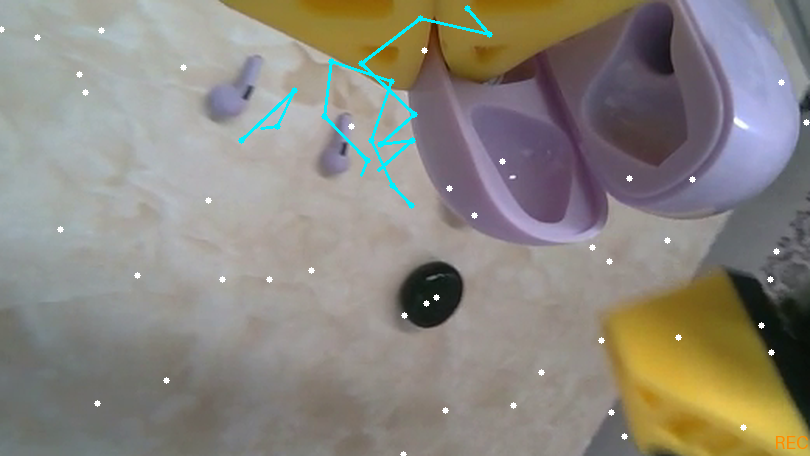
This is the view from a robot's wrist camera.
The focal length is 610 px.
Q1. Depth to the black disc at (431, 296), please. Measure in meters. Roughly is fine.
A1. 0.42 metres

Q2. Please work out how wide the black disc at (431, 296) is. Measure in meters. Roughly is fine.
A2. 0.05 metres

